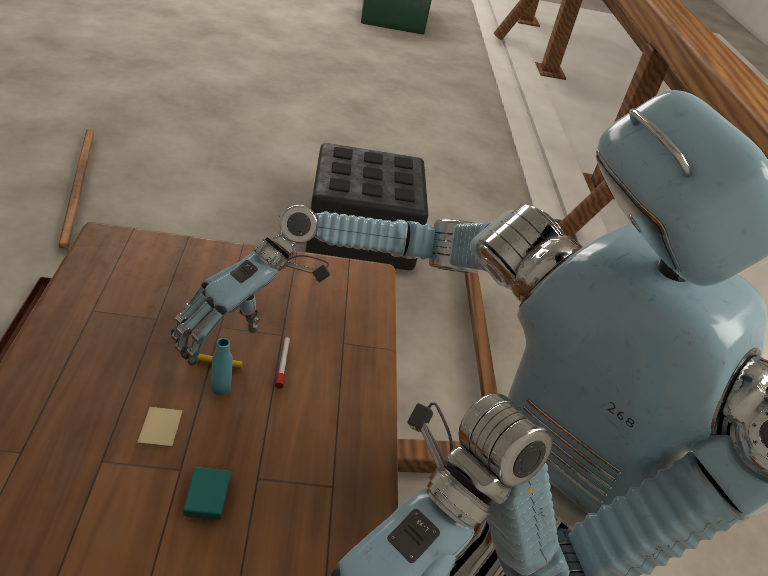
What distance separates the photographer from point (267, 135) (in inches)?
141.22

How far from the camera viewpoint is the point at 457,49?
5067mm

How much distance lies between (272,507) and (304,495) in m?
0.054

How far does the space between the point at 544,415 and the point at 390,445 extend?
0.349 metres

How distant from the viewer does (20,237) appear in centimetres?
264.2

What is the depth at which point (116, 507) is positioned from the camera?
1.026 metres

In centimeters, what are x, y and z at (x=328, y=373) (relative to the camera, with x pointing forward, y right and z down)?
(130.6, -10.4, 16.0)

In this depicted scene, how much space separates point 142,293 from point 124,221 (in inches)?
62.09

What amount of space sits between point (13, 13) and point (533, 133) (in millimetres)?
3204

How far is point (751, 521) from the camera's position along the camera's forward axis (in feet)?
7.225

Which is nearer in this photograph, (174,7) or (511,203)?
(511,203)

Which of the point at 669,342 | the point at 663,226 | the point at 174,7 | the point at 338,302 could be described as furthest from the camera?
the point at 174,7

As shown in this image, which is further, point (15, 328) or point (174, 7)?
point (174, 7)

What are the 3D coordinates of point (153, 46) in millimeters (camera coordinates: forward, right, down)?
(4189, -1383, -1449)

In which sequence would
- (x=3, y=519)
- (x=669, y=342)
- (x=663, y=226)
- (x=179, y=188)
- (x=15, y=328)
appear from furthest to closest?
1. (x=179, y=188)
2. (x=15, y=328)
3. (x=3, y=519)
4. (x=669, y=342)
5. (x=663, y=226)

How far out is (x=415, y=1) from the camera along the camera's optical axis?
5.028 m

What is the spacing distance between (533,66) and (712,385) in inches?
179.74

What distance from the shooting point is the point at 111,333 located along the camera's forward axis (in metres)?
1.289

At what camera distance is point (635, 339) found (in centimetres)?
78.6

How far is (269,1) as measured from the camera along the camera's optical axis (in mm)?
5161

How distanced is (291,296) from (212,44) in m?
3.407

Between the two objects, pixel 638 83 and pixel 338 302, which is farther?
pixel 638 83

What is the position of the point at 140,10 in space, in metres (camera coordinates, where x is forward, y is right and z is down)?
(4.591, -1.601, -1.825)
